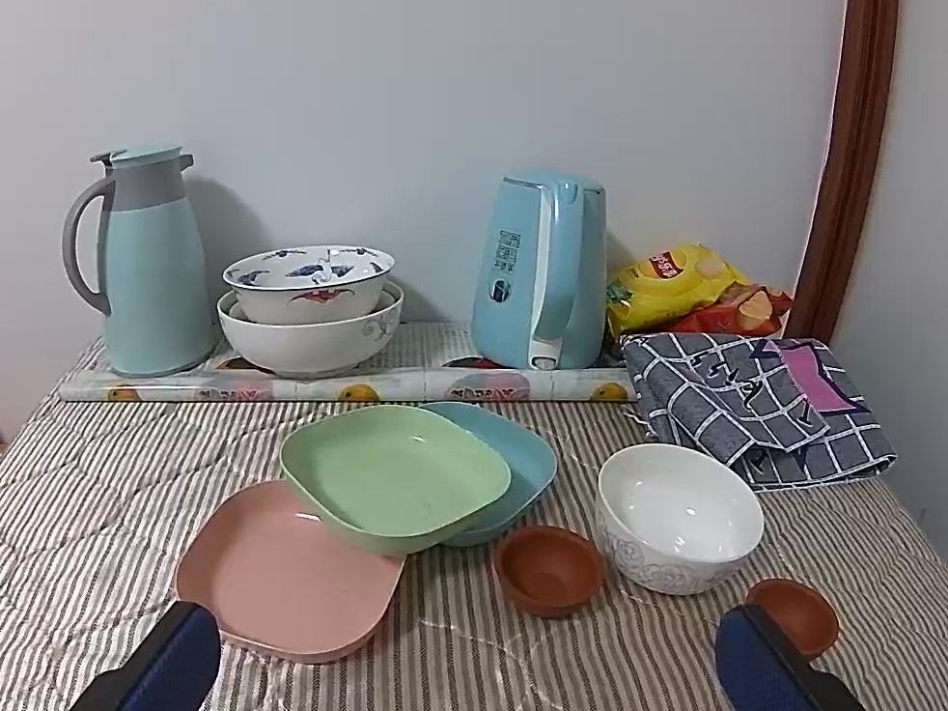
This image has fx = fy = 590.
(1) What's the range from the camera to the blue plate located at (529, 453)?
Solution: 48.5 centimetres
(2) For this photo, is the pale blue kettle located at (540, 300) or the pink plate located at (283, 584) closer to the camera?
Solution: the pink plate
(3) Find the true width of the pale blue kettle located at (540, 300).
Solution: 12.9 centimetres
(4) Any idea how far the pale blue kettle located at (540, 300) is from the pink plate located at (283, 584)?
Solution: 35.6 centimetres
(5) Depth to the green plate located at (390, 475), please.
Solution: 43.3 centimetres
